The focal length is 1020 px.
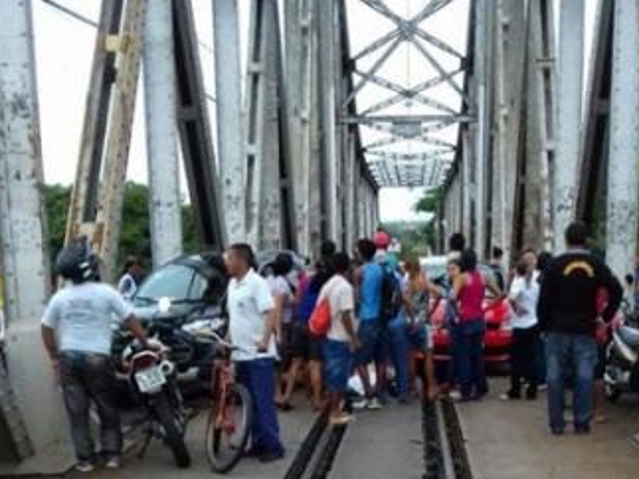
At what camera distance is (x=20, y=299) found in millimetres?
8512

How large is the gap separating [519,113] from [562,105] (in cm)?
581

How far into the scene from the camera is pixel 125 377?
912 cm

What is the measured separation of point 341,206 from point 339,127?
9.51ft

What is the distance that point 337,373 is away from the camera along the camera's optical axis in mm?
10134

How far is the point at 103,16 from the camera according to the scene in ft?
38.0

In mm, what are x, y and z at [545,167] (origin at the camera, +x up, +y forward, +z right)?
(1511, 21014, 4706)

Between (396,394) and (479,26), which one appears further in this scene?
(479,26)

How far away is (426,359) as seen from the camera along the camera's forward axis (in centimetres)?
1193

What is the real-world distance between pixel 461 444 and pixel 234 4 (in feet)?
42.0

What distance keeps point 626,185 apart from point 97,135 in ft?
21.6

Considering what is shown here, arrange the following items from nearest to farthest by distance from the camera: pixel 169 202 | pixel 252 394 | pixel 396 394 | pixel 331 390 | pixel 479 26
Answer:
pixel 252 394 < pixel 331 390 < pixel 396 394 < pixel 169 202 < pixel 479 26

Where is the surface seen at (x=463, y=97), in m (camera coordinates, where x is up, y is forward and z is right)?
(5.56, 39.91, 5.68)

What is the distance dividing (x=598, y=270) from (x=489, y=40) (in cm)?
2065

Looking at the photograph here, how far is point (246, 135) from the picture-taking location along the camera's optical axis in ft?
66.2

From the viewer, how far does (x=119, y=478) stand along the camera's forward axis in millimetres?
7901

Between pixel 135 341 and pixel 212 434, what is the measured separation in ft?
4.26

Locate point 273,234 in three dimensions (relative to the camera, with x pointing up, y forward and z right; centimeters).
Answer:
(10, 2224, -98)

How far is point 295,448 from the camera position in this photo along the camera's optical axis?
8897 mm

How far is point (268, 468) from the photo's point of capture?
811 centimetres

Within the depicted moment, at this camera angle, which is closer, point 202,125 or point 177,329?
point 177,329

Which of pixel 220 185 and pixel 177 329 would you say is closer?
pixel 177 329

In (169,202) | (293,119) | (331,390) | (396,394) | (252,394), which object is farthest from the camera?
(293,119)
